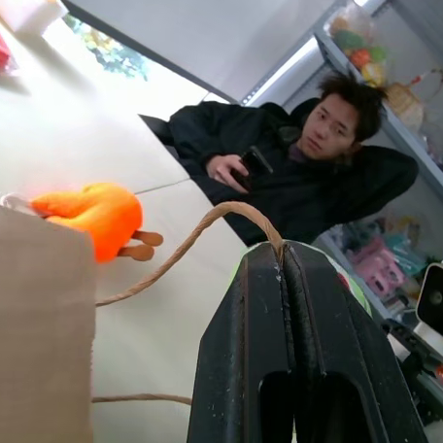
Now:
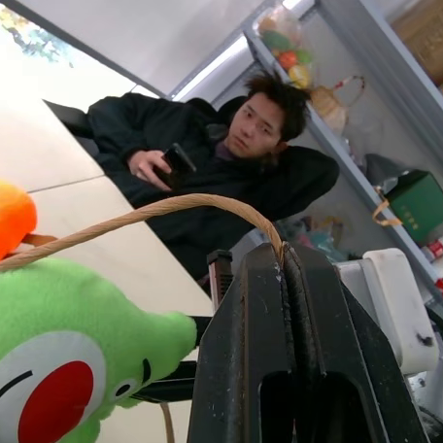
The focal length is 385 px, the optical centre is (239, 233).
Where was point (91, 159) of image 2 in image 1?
[178, 165]
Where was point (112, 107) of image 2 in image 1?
[190, 115]
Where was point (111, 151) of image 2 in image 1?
[191, 156]
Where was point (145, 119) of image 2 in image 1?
[220, 125]
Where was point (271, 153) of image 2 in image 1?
[345, 154]
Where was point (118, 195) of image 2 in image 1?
[202, 197]
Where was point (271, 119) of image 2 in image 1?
[345, 120]
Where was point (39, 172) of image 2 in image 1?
[137, 177]
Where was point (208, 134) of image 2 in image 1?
[281, 137]
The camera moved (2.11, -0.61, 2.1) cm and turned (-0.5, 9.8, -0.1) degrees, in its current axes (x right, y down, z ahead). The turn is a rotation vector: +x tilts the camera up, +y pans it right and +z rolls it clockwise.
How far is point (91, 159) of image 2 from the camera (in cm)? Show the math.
In image 1: (178, 165)
Lens distortion: small
Without the rotation = (178, 165) rotated by (0.5, -9.8, 0.1) degrees = (108, 158)
Parallax in x = 108 − 91 = 17 px
Pixels from centre = 108 − 239 = -131 px
Depth = (focal length × move right − pixels from centre × move ahead) / parallax = (385 × 2.11 − (-131) × 2.1) / 17 = (812.35 − (-275.1)) / 17 = 1087.45 / 17 = 64.0 cm
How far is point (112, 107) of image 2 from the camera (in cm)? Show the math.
In image 1: (190, 115)
Lens distortion: small
Without the rotation = (190, 115) rotated by (0.5, -9.8, 0.1) degrees = (121, 107)
Parallax in x = 121 − 112 = 9 px, too small to triangulate
Estimated depth ≈ 98.6 cm
